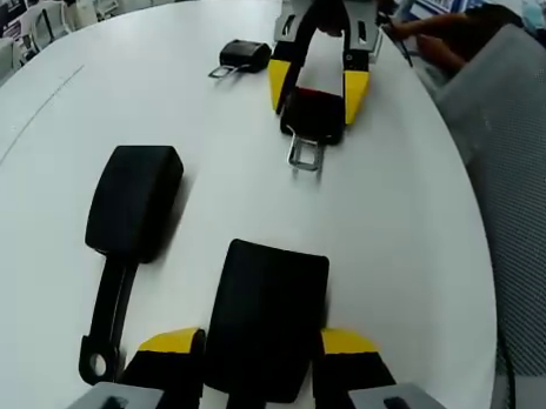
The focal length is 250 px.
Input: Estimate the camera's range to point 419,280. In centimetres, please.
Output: About 13.7 centimetres from the camera.
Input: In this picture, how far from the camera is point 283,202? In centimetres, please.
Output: 16.2 centimetres from the camera.
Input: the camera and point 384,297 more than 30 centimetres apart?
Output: No.
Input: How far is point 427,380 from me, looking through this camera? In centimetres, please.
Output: 10.2 centimetres or so.
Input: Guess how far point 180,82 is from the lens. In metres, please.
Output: 0.238 metres.
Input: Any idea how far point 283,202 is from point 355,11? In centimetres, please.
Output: roughly 19.1 centimetres
